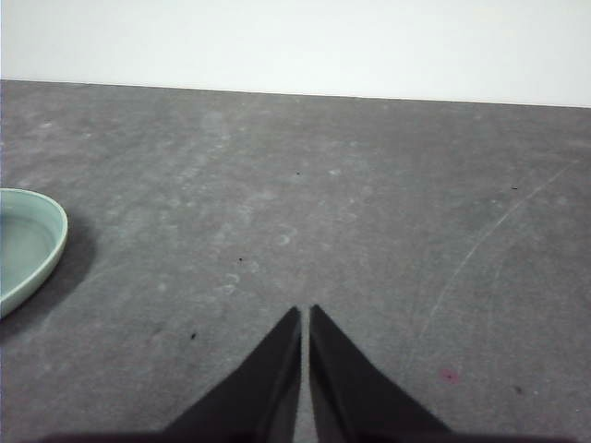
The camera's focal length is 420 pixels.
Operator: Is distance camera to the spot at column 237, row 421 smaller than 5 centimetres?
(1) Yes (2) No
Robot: 2
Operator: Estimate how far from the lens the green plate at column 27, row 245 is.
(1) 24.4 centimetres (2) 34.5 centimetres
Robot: 2
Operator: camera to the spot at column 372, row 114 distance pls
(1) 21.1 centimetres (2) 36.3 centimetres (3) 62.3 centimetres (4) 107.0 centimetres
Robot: 3
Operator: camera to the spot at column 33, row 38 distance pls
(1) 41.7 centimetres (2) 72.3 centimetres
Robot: 2
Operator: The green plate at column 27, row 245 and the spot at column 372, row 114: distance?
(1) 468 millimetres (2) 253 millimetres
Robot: 1
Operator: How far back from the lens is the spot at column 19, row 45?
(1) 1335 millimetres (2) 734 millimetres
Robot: 2
